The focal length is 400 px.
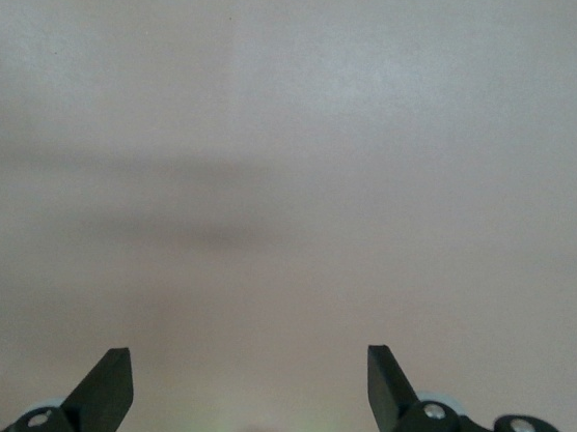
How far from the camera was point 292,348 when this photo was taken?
655 millimetres

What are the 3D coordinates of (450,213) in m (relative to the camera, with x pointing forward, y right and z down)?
(0.595, 0.238, -0.003)

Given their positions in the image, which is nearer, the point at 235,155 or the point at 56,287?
the point at 235,155

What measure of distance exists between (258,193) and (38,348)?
1.507 feet

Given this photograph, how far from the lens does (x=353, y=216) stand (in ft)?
1.959

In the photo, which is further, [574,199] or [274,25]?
[574,199]

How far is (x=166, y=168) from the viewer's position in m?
0.582

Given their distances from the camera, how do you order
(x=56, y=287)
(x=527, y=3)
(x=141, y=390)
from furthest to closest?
(x=141, y=390) > (x=56, y=287) > (x=527, y=3)

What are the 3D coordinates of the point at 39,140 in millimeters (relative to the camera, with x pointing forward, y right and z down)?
(573, -365, -111)

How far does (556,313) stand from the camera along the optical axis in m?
0.634

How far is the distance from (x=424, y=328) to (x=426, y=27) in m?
0.446

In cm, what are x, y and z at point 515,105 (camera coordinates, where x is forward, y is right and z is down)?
(55.4, 31.2, -15.3)

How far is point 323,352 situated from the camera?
65.6 cm

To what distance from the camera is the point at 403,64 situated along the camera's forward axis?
542 millimetres

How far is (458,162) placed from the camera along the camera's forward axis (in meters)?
0.575

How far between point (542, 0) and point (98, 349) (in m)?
0.831

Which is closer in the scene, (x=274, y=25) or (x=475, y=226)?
(x=274, y=25)

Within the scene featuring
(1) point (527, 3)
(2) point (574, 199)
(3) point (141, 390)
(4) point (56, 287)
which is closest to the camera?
(1) point (527, 3)

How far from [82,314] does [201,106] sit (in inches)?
15.36

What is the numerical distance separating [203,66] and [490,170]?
430mm

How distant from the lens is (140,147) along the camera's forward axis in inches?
22.62

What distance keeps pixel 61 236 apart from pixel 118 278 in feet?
0.355

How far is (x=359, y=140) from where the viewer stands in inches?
22.39
